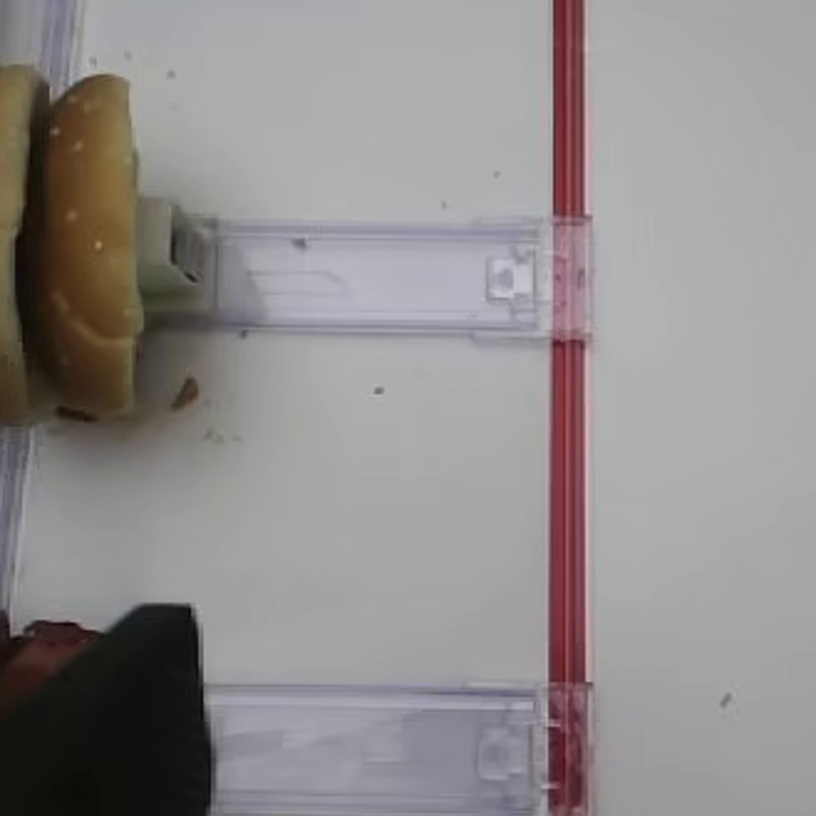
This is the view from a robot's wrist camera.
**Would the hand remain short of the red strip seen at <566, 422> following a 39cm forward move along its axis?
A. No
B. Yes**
A

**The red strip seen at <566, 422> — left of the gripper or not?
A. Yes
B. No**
B

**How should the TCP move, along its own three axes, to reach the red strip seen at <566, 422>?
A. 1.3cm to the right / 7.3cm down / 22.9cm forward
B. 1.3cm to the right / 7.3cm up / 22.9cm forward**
A

